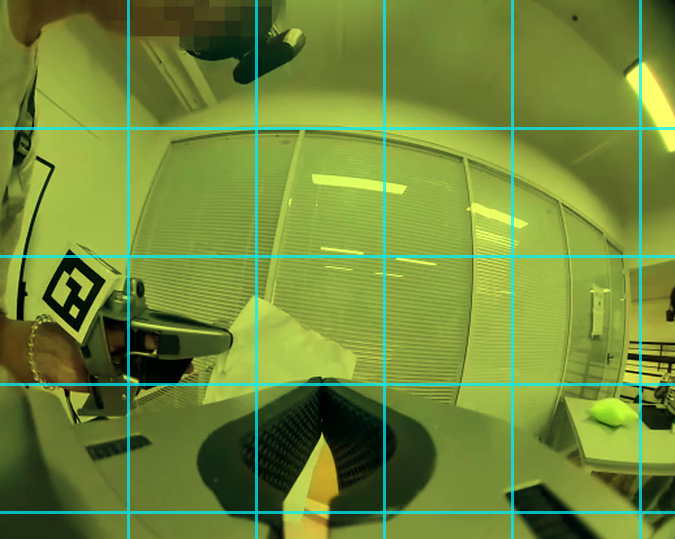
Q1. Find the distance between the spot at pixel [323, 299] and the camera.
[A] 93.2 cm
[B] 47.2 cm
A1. [A] 93.2 cm

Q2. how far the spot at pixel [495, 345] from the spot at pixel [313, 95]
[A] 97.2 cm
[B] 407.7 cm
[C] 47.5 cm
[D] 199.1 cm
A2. [D] 199.1 cm

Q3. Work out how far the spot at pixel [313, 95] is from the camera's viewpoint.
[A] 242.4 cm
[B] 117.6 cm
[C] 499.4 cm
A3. [B] 117.6 cm

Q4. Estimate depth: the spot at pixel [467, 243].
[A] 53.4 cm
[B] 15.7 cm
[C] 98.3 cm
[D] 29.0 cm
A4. [C] 98.3 cm

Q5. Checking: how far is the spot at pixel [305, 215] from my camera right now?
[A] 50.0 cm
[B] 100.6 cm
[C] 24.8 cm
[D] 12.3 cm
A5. [B] 100.6 cm

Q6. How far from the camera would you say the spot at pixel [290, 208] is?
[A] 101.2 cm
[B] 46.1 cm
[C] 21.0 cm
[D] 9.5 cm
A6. [A] 101.2 cm

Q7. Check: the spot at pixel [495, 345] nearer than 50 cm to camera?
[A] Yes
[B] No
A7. [B] No

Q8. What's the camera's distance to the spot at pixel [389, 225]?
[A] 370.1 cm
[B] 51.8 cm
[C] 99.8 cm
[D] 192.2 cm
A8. [C] 99.8 cm

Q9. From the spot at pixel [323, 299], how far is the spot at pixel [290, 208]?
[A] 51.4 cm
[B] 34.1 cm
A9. [A] 51.4 cm

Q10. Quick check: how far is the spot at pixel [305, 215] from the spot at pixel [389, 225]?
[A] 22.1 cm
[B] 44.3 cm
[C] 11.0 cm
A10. [B] 44.3 cm

